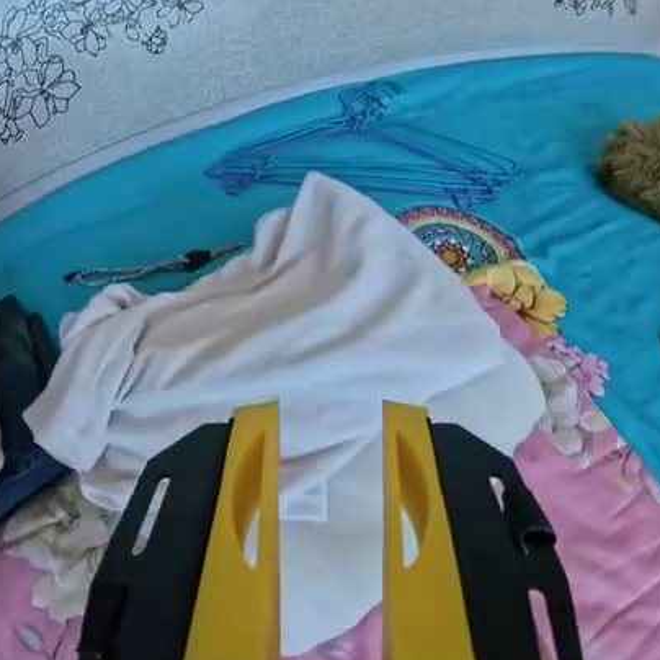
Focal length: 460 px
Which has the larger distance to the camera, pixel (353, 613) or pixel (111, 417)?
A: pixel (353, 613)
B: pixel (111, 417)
B

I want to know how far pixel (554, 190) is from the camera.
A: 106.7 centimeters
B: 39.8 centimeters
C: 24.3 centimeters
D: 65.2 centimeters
D

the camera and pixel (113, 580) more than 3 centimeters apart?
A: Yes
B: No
A

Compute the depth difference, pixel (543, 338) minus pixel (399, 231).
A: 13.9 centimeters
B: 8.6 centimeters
B

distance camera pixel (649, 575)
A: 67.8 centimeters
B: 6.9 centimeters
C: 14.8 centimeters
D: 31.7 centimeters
D

